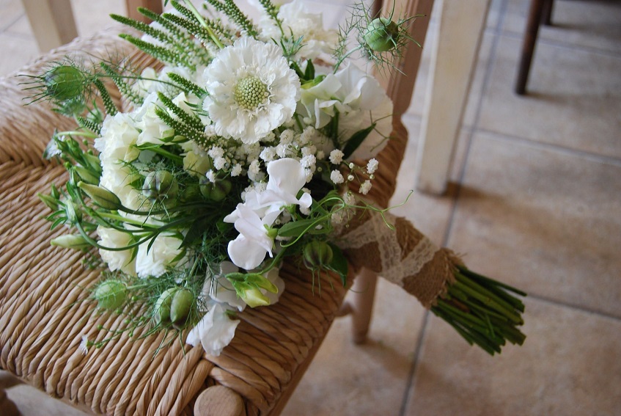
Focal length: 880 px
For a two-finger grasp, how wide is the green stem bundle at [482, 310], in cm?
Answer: about 4.6 cm
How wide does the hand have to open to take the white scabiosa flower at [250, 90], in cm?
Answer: about 5.5 cm
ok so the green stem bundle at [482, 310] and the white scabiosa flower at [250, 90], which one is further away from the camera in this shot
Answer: the green stem bundle
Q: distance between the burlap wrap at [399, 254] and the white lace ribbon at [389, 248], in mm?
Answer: about 9 mm
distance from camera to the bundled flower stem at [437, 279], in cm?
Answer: about 60.1 cm
